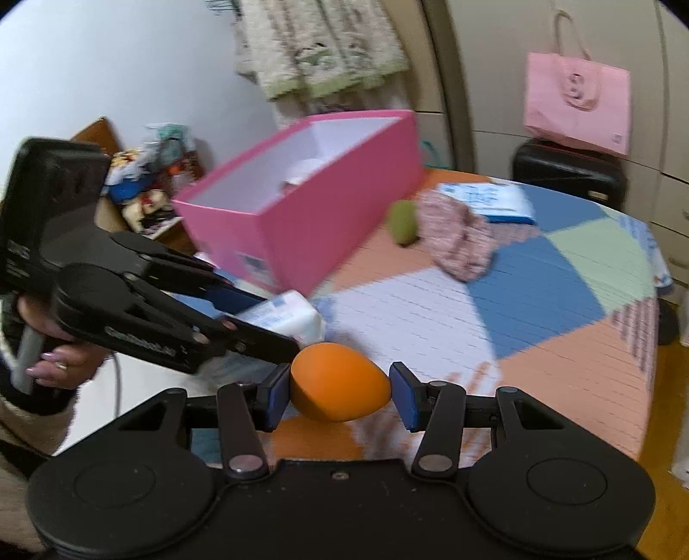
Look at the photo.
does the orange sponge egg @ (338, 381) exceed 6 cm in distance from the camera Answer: yes
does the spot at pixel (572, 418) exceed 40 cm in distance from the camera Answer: no
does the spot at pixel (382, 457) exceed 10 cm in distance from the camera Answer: yes
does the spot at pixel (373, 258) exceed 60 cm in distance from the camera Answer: no
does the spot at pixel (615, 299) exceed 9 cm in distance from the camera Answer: yes
